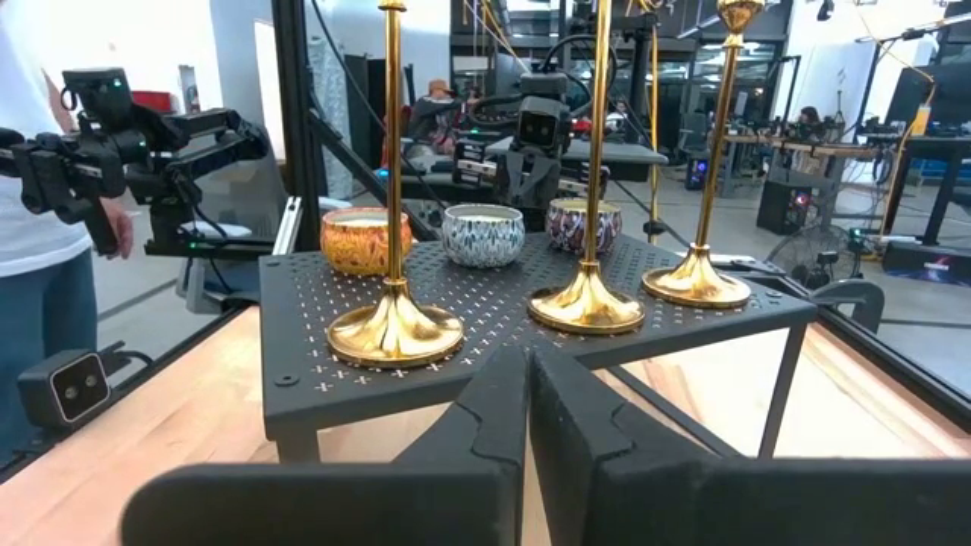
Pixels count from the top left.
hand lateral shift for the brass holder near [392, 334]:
0.052 meters left
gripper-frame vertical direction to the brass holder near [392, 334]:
down
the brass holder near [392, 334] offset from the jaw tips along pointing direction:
0.107 meters
